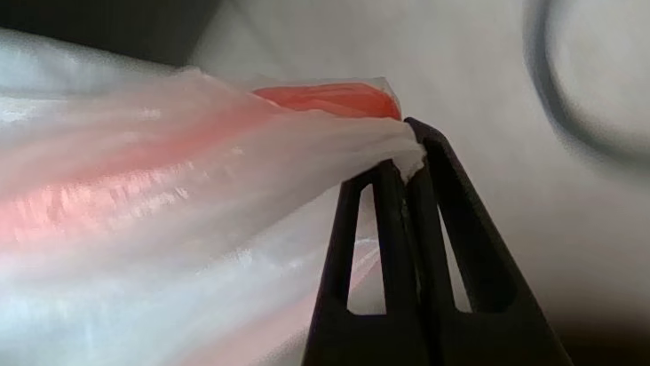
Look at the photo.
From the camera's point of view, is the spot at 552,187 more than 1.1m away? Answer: No.
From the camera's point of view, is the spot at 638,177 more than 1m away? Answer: No.
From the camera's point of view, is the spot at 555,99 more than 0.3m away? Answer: Yes.
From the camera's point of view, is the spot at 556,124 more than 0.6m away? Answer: No.
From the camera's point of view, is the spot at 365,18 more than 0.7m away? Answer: No.
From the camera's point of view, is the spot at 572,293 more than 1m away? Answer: No.
